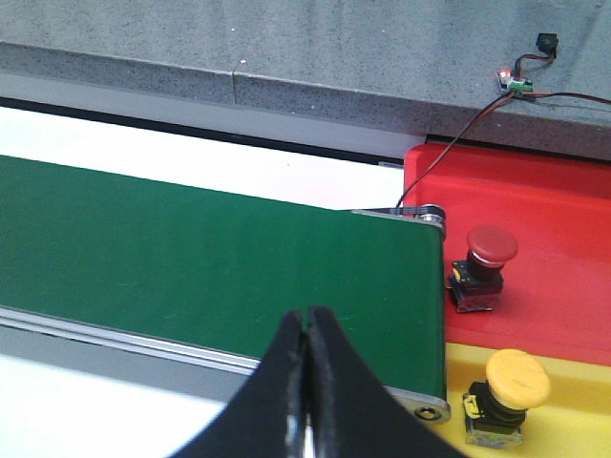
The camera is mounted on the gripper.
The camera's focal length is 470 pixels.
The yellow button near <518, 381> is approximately 35 millimeters in width.
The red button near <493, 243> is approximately 37 millimeters in width.
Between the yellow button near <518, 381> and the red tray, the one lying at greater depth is the red tray.
